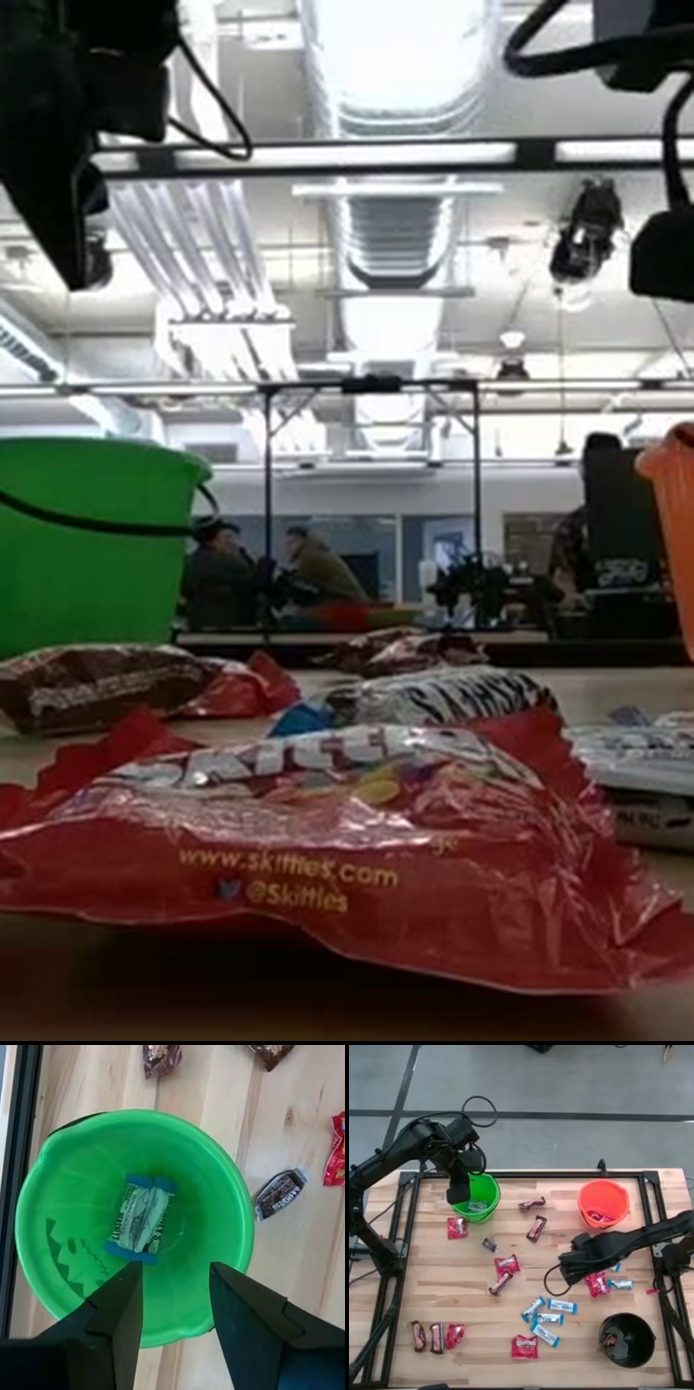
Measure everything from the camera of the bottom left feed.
the surface at <76, 1129> camera range (centimetres) = 20.7
distance camera to the green bucket near <223, 1208> (centimetres) = 24.4
more distant: the surface at <146, 1204> or the surface at <44, 1238> = surface at <146, 1204>
the surface at <195, 1274> depth from viewpoint (centimetres) = 27.9
the surface at <162, 1190> distance from viewpoint (centimetres) = 32.2
depth of the surface at <144, 1330> (centimetres) = 23.0
